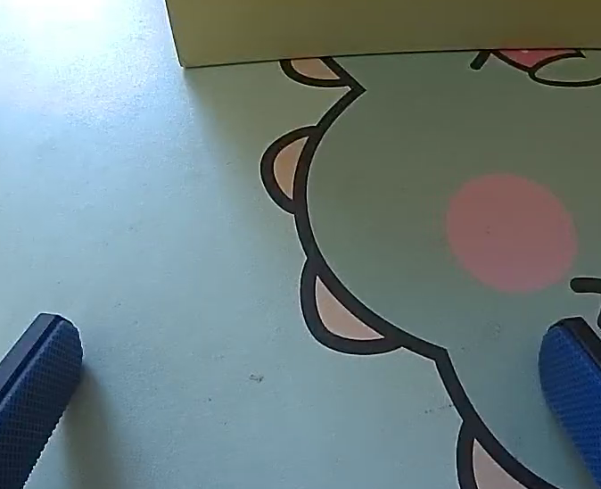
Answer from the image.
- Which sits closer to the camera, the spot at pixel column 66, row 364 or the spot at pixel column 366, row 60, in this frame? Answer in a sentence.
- Of the spot at pixel column 366, row 60 and the spot at pixel column 66, row 364, the one nearer the lens is the spot at pixel column 66, row 364.
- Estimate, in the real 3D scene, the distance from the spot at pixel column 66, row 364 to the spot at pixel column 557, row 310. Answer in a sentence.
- A string stretched from the spot at pixel column 66, row 364 to the spot at pixel column 557, row 310 would measure 11 centimeters.
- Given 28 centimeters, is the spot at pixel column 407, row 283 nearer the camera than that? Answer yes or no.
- Yes
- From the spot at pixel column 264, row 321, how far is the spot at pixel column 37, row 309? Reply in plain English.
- Straight-line distance, the spot at pixel column 264, row 321 to the spot at pixel column 37, row 309: 6 centimeters.
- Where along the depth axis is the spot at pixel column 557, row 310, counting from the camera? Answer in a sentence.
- Along the camera's viewing axis, the spot at pixel column 557, row 310 is 12 centimeters out.
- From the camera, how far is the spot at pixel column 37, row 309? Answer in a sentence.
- Measured from the camera, the spot at pixel column 37, row 309 is 12 centimeters away.
